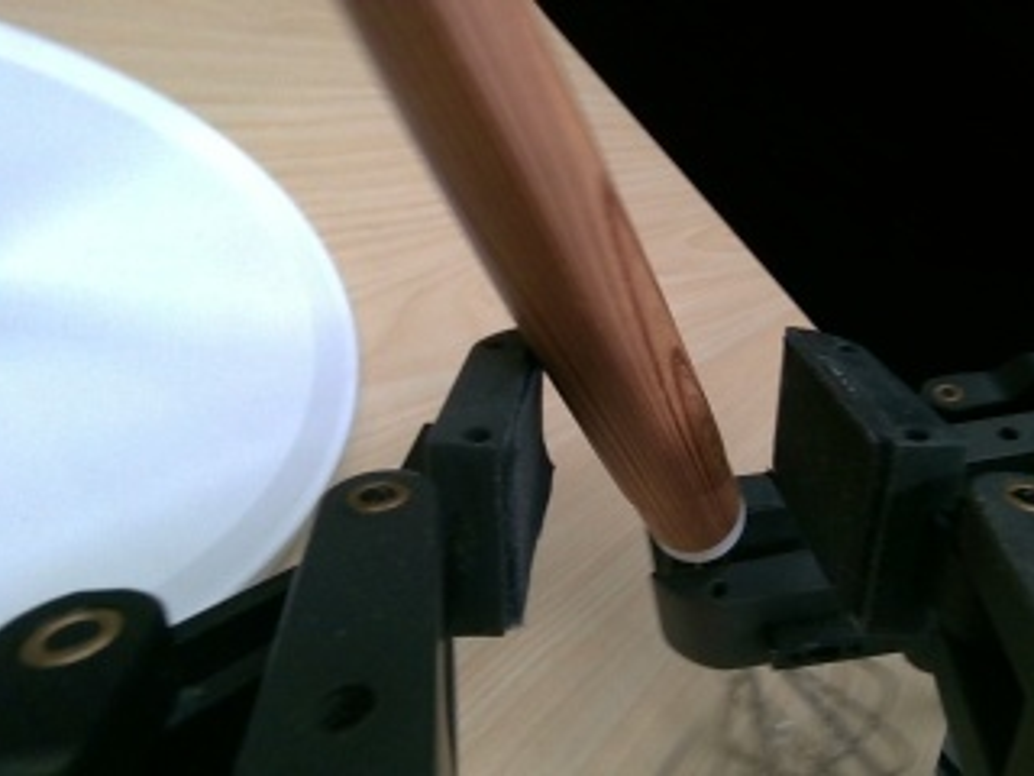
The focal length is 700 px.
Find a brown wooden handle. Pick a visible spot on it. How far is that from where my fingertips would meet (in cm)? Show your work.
Where the fingertips would meet: pixel (679, 400), depth: about 11.2 cm
Brown wooden handle: pixel (476, 85), depth: about 7.1 cm
Forward = object depth - fingertip depth = 7.1 - 11.2 = -4.1 cm
Right of the fingertips: about -2.4 cm
Down from the fingertips: about -3.3 cm
Total distance = sqrt(forward^2 + right^2 + down^2) = sqrt((-4.1)^2 + (-2.4)^2 + (-3.3)^2) = 5.8 cm
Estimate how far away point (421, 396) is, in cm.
23.8
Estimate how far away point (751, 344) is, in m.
0.39
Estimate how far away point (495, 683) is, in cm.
19.5
